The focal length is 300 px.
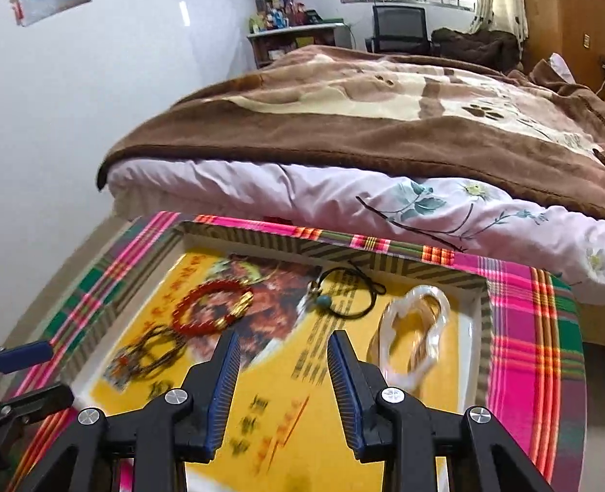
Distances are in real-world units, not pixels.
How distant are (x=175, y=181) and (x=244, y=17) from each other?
213.7 cm

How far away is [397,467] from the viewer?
5.0 centimetres

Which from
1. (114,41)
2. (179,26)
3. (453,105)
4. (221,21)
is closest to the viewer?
(453,105)

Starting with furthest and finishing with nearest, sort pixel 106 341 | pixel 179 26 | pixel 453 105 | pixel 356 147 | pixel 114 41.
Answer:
pixel 179 26
pixel 114 41
pixel 453 105
pixel 356 147
pixel 106 341

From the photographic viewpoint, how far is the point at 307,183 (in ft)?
1.66

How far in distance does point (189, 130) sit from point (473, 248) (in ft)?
2.21

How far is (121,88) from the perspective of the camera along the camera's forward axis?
1.16 metres

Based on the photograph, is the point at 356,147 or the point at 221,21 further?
the point at 221,21

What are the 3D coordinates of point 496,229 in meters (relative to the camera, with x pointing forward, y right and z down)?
(0.386, 0.297, -0.029)

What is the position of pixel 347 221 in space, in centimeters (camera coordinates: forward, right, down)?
(48.0, 7.3, -4.0)

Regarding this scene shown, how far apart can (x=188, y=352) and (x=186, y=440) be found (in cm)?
19.2

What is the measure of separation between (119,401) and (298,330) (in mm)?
175

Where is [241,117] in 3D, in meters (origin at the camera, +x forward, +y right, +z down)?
(0.720, -0.155, -0.338)

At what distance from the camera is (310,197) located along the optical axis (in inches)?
19.68

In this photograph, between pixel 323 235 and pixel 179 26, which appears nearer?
pixel 323 235

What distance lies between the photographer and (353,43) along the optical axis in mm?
2070

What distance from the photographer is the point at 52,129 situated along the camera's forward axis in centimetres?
87.2

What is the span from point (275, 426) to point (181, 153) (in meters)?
0.60

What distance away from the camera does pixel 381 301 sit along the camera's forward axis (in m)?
0.25

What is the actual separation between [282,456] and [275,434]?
1.7cm

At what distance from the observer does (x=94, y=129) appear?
3.567ft

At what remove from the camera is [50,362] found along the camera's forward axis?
9.11 inches
